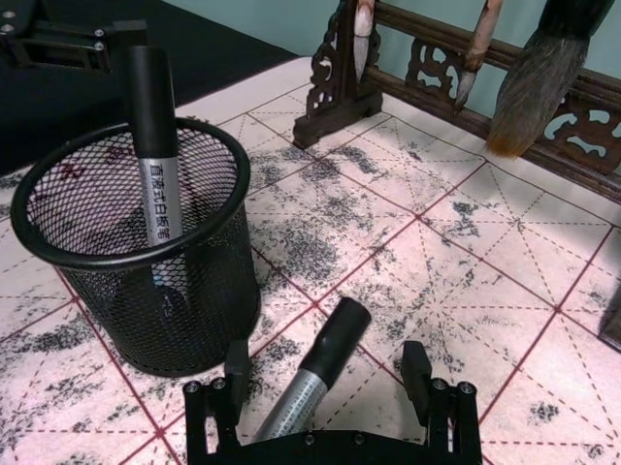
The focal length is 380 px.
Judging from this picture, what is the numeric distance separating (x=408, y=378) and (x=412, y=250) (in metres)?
0.12

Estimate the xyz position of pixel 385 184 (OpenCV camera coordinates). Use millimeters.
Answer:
(60, -38, 298)

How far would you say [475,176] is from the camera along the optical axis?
0.31m

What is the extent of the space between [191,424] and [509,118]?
21.2 centimetres

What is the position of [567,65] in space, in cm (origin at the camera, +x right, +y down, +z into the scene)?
(12.3, -8.0, 18.0)

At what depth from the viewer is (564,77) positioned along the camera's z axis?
0.18 metres

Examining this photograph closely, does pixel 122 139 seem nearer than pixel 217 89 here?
Yes

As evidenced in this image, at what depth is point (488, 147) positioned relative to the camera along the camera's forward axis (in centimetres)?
23.0

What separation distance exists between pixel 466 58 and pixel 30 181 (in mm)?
233

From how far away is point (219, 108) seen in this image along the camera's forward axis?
0.37m

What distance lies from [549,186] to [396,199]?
0.411 feet

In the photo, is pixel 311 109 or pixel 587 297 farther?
pixel 311 109

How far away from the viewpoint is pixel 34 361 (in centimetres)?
19.7

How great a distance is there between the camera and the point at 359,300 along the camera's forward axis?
0.23 meters

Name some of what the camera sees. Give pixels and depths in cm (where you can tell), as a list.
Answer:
- water-based marker [308, 374]
- pen holder [194, 300]: 15.7 cm
- calligraphy mat [436, 252]: 25.2 cm

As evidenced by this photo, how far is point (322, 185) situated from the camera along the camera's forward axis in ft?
0.97

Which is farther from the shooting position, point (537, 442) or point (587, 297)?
point (587, 297)

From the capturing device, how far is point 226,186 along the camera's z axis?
0.19 meters
